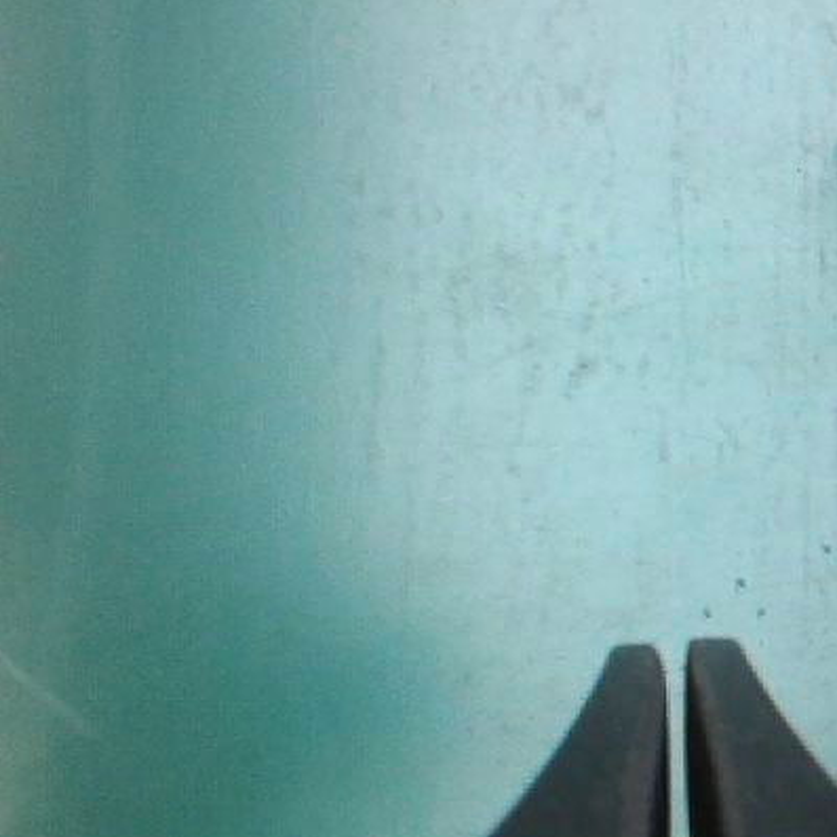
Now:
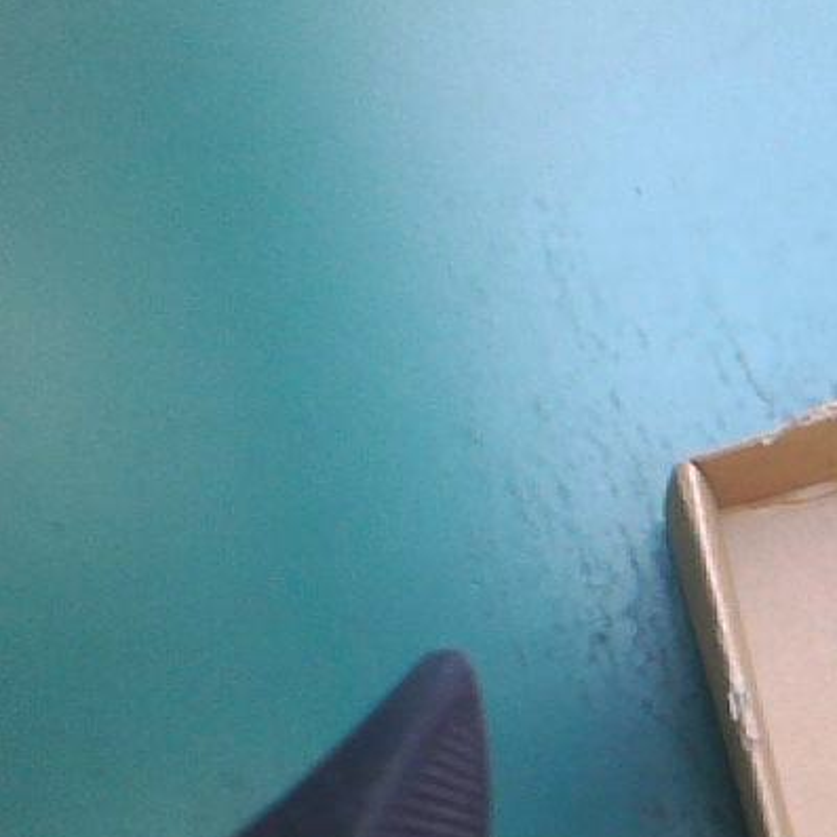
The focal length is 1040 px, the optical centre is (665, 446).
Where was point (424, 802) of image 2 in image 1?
on the gripper
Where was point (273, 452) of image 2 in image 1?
out of view
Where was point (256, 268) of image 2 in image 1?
out of view
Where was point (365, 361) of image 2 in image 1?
out of view
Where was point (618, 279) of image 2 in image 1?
out of view
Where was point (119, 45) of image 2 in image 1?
out of view
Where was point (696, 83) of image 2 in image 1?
out of view
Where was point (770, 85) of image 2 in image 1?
out of view
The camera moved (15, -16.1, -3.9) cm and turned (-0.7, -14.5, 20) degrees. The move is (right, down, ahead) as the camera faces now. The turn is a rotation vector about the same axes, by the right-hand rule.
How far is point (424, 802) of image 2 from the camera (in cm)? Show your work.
In image 1: it moves with the camera, so can't triangulate
Estimated depth ≈ 9.3 cm
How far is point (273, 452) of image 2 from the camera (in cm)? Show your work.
In image 1: out of view, so can't triangulate
Estimated depth ≈ 35.4 cm
